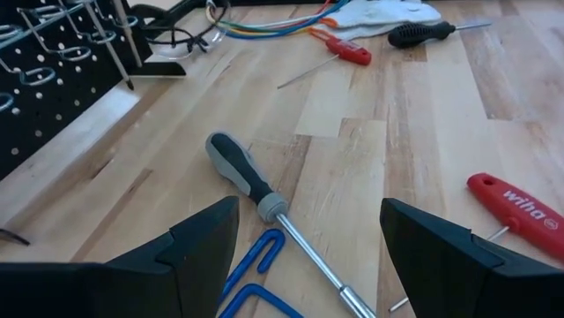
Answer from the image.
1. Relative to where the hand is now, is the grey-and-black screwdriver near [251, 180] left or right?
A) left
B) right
A
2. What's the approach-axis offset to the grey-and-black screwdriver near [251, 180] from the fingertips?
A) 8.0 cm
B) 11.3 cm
B
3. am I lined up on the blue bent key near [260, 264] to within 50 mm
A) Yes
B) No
B
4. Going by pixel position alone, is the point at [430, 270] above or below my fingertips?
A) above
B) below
B
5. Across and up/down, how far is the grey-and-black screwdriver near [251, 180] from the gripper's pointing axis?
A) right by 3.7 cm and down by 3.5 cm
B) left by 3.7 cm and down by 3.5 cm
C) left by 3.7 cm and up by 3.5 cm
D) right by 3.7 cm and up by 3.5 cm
B
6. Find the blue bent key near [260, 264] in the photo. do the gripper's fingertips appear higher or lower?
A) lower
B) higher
B
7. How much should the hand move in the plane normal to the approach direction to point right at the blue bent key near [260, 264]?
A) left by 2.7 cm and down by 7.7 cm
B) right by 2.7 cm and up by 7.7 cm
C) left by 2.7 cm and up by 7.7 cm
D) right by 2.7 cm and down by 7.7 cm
A
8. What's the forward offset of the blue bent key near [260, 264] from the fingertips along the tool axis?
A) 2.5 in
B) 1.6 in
A
